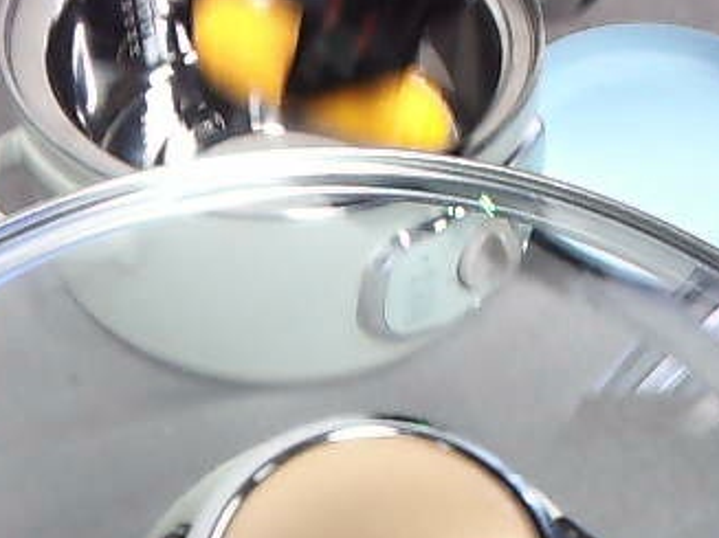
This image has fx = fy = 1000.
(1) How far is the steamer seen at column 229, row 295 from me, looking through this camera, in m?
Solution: Somewhere near 0.418 meters.
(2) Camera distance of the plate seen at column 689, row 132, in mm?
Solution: Close to 599 millimeters.
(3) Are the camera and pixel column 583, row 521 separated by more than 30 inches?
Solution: No
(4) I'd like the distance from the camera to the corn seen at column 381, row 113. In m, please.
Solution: Depth: 0.476 meters.
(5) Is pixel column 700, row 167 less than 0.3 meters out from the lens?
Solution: No
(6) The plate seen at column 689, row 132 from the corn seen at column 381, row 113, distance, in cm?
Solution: Close to 22.3 centimeters.
